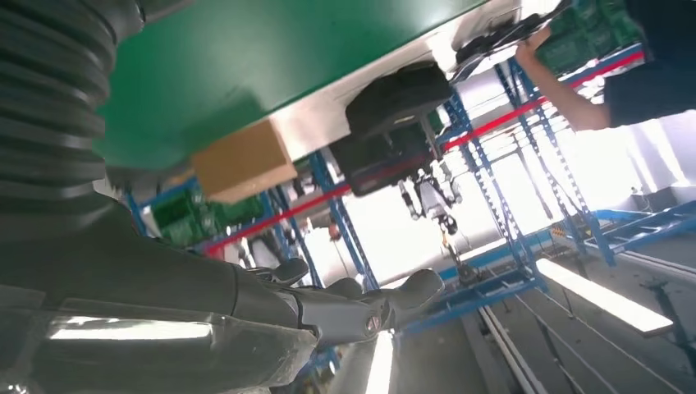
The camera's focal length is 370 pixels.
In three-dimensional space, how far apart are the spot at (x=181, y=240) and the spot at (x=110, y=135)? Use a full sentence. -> The actual distance between the spot at (x=181, y=240) and the spot at (x=110, y=135) is close to 2.60 meters.
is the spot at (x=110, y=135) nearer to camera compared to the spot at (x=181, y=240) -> yes
